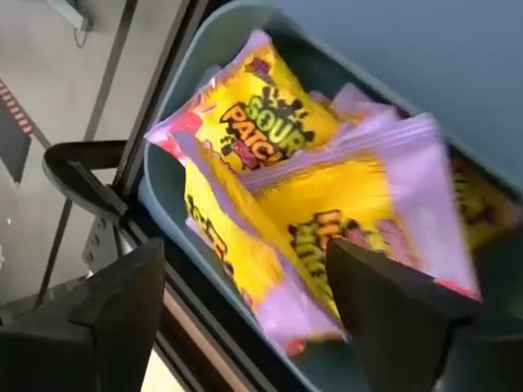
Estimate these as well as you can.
1. distance from fingertips to the teal bin @ (514, 262)? Give it in cm.
11.6 centimeters
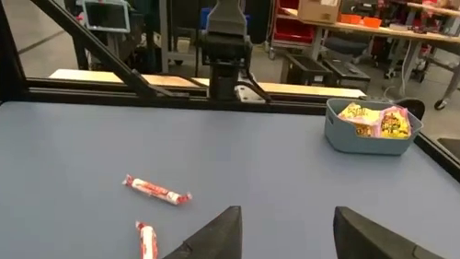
2. distance from fingertips to the teal bin @ (347, 142)? Give it in cm.
41.2 centimeters
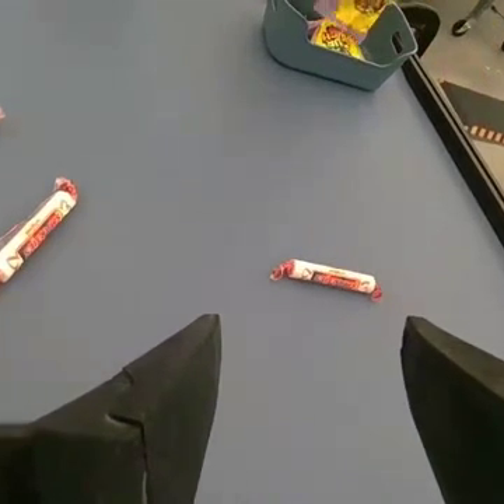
3. distance from fingertips to the yellow packet @ (332, 37)? Give it in cm.
44.1 centimeters
